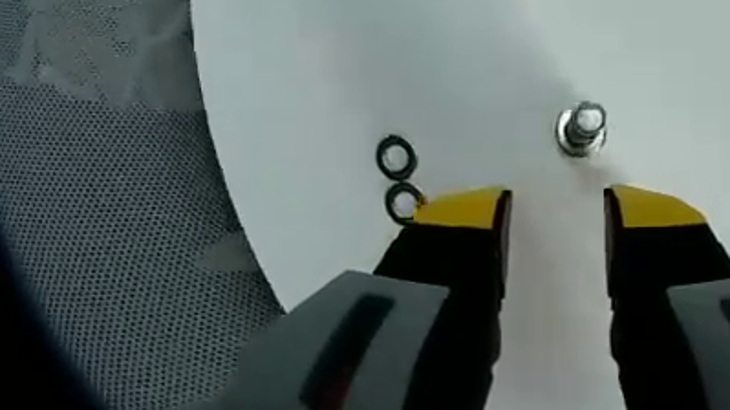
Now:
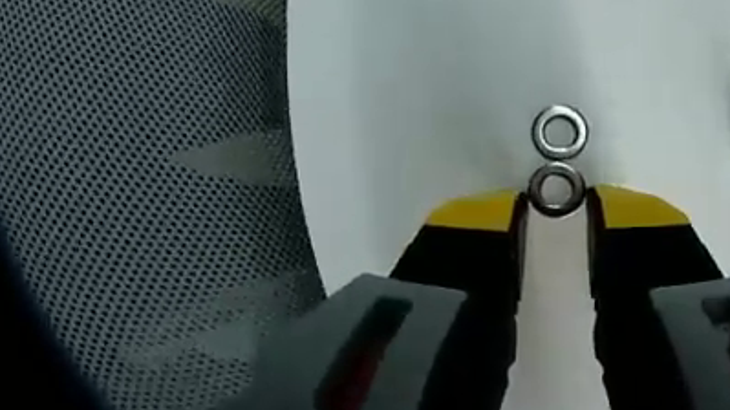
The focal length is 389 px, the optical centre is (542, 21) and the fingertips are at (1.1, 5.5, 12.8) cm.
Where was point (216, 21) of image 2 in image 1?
[185, 132]
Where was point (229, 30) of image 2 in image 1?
[195, 139]
